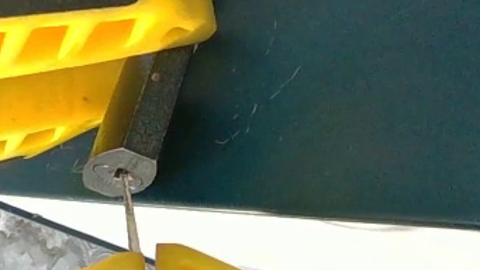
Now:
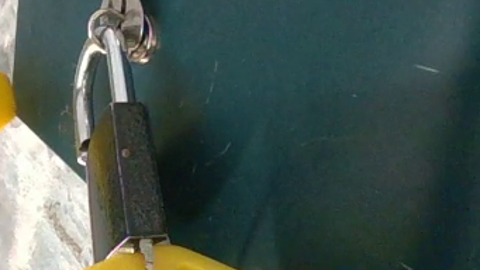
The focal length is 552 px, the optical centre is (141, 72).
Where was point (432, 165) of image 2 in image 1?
moved
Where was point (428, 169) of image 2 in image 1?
moved
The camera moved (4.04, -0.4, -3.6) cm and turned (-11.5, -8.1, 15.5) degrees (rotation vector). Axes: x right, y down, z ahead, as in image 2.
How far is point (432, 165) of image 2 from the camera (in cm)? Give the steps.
In image 1: it moved, so can't triangulate
Depth: about 7.4 cm
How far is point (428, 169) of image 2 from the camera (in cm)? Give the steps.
In image 1: it moved, so can't triangulate
Depth: about 7.4 cm
